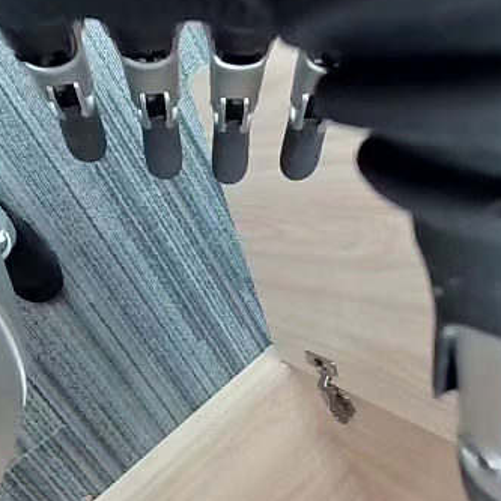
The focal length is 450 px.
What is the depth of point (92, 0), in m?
0.07
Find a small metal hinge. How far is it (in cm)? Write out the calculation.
Location: (331, 390)
Edges: (316, 354), (348, 422)
Size in pixels = sqrt((348 - 316)^2 + (422 - 354)^2) = 75 px
Physical size ≈ 10.5 cm
Distance = focal length * physical size / size in pixels = 450 * 10.5 / 75 = 63.0 cm
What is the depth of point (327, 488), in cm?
74.0
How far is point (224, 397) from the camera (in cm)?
70.2
